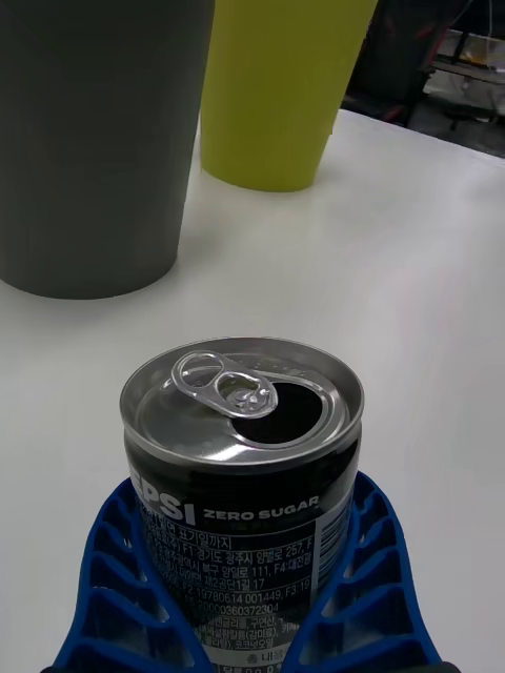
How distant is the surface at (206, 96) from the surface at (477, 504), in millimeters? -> About 465 millimeters apart.
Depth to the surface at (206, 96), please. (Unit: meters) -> Maybe 0.459 meters.
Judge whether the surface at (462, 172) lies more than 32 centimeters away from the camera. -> yep
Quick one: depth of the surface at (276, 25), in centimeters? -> Its depth is about 38.2 centimeters.
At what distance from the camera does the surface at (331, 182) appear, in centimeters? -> Maybe 56.5 centimeters.
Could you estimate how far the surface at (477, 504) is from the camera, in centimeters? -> 23.0 centimeters.
